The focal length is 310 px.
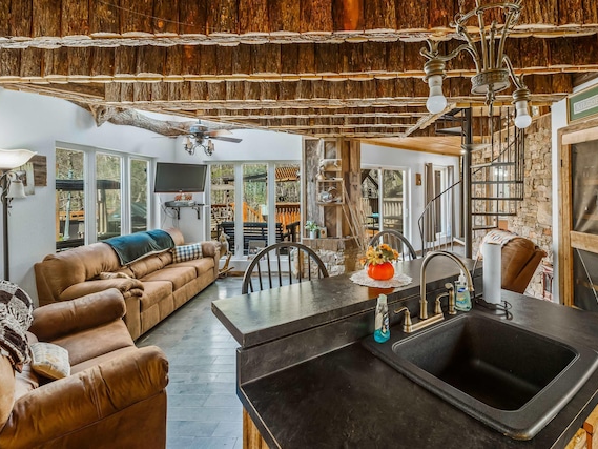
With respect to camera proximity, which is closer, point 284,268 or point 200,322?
point 200,322

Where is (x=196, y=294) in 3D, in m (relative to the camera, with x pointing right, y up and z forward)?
(-1.62, -1.11, 4.96)

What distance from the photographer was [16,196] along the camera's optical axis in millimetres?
3034

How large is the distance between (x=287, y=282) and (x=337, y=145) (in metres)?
2.55

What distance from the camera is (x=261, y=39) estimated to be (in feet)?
5.39

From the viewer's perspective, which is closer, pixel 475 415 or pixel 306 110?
pixel 475 415

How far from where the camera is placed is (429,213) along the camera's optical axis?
24.1 feet

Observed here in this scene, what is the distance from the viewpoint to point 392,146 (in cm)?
673

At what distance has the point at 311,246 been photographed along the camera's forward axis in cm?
537

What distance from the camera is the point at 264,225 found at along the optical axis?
631cm

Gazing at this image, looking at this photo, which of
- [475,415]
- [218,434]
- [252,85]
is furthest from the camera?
[252,85]

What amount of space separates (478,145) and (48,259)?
486cm

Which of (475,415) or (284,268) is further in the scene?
(284,268)

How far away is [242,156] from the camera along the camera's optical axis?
6.20 m

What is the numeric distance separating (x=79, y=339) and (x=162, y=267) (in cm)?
254

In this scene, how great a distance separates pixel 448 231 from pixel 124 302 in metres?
7.55

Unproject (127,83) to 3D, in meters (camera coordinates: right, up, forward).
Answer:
(-1.56, 1.28, 2.87)

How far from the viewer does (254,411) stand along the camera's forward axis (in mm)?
920

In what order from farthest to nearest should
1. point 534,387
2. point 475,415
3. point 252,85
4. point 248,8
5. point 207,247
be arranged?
point 207,247, point 252,85, point 248,8, point 534,387, point 475,415

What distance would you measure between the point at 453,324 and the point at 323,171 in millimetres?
4047

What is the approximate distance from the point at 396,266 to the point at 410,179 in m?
5.56

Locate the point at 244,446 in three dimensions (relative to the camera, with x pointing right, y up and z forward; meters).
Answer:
(-0.19, -0.79, 1.11)

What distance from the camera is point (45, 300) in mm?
3232
